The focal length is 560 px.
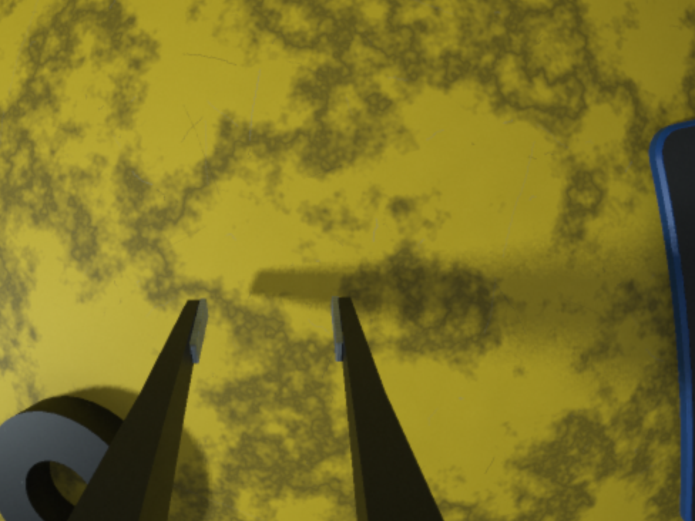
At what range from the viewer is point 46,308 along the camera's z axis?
18.9 centimetres

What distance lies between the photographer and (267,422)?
0.618ft

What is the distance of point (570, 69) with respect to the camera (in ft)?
0.56

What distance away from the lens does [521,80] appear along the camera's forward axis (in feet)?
0.57

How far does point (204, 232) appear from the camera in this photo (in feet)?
0.60

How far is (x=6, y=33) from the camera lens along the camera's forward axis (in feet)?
0.59

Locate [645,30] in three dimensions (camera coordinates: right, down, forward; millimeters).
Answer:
(108, -80, 169)

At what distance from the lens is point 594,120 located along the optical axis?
17.3 cm

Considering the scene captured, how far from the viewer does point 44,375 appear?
0.19m

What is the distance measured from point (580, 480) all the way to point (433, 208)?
0.12m

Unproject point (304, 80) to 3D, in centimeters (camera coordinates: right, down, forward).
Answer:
(-1.4, -5.9, 17.7)

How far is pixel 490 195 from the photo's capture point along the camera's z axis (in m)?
0.18

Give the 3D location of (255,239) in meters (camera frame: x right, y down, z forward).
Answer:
(-0.030, -0.007, 0.182)
